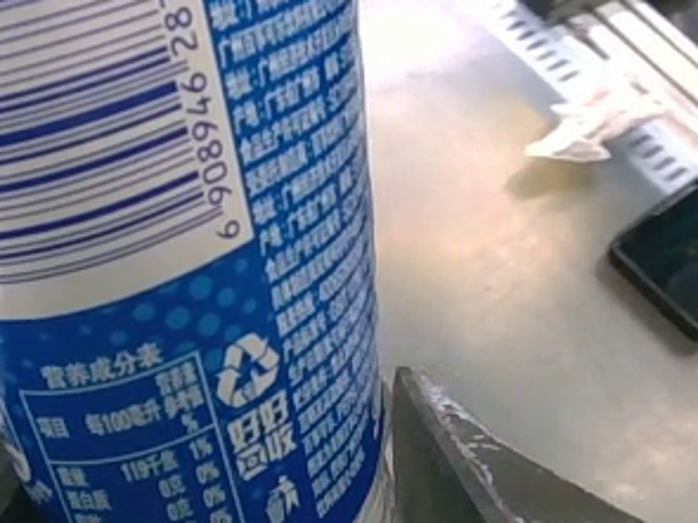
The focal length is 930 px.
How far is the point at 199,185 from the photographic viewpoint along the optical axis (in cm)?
8.2

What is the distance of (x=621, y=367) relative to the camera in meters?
0.534

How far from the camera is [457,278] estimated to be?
1.795 ft

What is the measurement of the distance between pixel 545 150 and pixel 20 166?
54.5 centimetres

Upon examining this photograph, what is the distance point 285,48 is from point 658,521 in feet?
1.517

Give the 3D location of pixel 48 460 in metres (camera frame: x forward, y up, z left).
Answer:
(0.092, -0.020, 0.031)

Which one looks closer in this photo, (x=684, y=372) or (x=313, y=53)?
(x=313, y=53)

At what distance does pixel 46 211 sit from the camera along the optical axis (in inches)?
3.05

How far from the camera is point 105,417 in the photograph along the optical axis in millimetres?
89

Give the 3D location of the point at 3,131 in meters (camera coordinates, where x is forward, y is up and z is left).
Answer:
(0.074, 0.011, 0.028)

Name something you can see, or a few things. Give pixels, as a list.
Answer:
- clear bottle (133,178)

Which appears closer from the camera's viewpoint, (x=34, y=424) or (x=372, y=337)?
(x=34, y=424)

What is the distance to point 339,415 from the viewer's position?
10.6cm

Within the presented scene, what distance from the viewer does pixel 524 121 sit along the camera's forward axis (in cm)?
62.5

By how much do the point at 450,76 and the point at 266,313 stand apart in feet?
1.851

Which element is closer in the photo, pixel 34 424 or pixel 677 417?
pixel 34 424

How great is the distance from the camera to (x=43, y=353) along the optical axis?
8.5 centimetres
